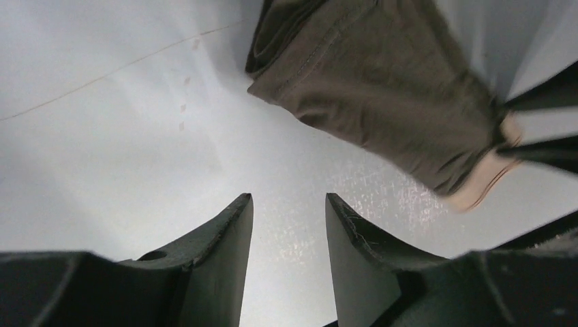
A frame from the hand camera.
Input: Between point [346, 112] and point [462, 186], which is nearer the lens?
Output: point [346, 112]
Input: Determine whether point [434, 24] is located at a distance greater than 30 centimeters from the camera. Reply YES or NO.
Output: NO
Input: Give me the range from the camera to point [86, 56]. In cm, please.
Output: 14
Input: Guess how far point [314, 270] is from the lens. In cm, please.
Output: 27
Input: What's the depth of point [64, 102] in this frame? In cm, please.
Output: 15
Input: Point [135, 113] closer than 21 centimeters to the lens? Reply YES or NO.
Output: YES
Input: How much is the distance from point [434, 24] to point [86, 56]? In cm, please.
Output: 19
